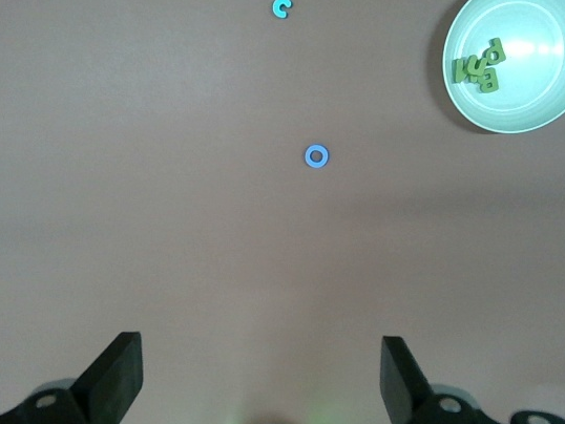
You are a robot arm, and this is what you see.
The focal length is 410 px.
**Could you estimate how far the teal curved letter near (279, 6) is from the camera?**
52.6 centimetres

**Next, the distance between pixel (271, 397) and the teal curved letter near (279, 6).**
61.1 centimetres

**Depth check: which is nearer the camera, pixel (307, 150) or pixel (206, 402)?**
pixel (307, 150)

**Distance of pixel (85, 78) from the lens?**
56.5 centimetres

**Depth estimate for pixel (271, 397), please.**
70.0 centimetres

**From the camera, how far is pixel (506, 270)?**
61.9 centimetres

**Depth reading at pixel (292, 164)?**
58.8 centimetres

